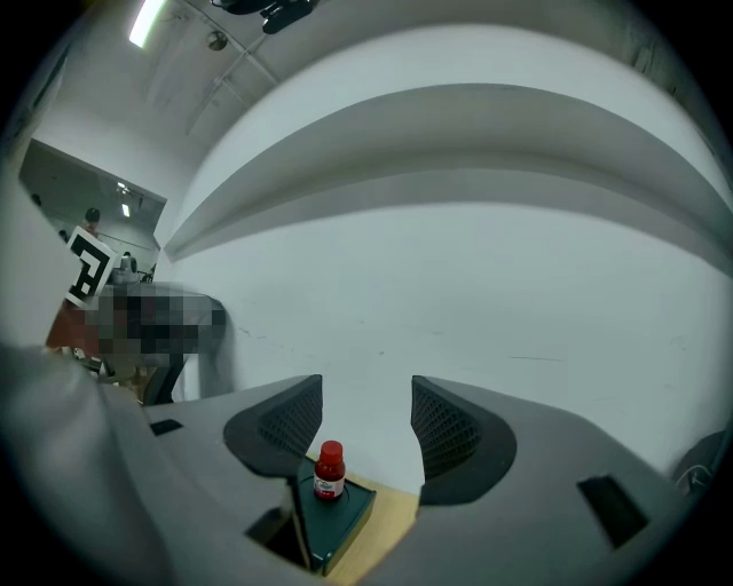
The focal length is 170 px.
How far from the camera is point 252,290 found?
1.640 ft

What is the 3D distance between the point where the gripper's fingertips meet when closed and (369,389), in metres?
0.238

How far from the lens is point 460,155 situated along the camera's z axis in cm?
30.2

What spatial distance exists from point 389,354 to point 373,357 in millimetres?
32

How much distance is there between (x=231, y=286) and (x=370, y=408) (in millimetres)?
634

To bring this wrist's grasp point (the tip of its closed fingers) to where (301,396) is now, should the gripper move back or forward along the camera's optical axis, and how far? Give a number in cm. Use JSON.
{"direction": "back", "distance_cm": 2.0}

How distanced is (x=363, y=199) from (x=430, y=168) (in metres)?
0.170

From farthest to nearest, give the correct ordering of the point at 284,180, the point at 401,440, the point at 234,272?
the point at 234,272, the point at 284,180, the point at 401,440

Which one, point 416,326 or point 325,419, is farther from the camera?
point 325,419

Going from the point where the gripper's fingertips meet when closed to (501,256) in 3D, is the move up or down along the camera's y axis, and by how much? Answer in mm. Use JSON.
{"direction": "up", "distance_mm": 113}

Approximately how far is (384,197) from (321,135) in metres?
0.212

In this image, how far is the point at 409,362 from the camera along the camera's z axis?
0.286m

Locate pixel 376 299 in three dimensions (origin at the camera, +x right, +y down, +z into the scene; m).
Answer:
(0.020, 0.015, 0.331)

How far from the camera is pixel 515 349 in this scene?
220 millimetres

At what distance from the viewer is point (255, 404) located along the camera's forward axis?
2.49 inches

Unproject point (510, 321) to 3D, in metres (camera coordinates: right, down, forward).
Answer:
(0.235, 0.048, 0.232)

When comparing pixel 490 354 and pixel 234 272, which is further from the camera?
pixel 234 272

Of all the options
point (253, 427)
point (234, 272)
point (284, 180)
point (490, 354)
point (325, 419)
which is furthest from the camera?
point (234, 272)

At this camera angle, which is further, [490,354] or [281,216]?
[281,216]

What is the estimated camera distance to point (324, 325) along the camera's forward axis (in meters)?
0.366

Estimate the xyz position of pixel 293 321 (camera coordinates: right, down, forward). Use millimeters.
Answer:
(-178, 72, 405)

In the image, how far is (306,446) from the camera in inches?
3.41

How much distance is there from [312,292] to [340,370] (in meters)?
0.187

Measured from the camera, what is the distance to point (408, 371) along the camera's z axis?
0.283 metres

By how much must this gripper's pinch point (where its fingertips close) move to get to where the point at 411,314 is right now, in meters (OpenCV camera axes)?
(0.088, -0.013, 0.193)

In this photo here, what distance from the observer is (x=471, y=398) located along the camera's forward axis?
69mm

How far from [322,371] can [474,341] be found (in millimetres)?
303
